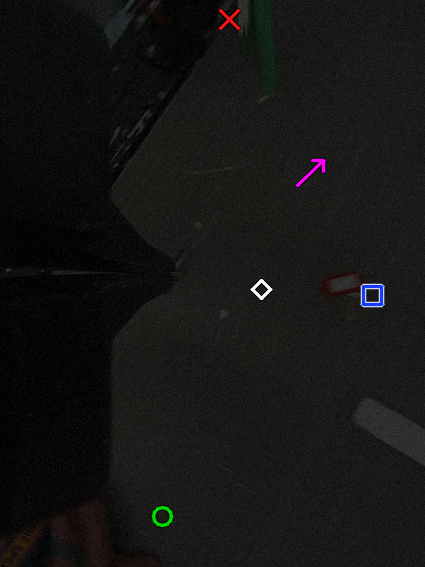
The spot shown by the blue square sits 0.38 m from the camera.
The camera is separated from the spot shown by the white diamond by 0.38 m.
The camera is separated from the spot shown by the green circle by 0.34 m.
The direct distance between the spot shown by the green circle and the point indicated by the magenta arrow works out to 0.43 m.
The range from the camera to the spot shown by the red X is 0.47 m.
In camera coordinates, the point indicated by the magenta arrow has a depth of 0.42 m.
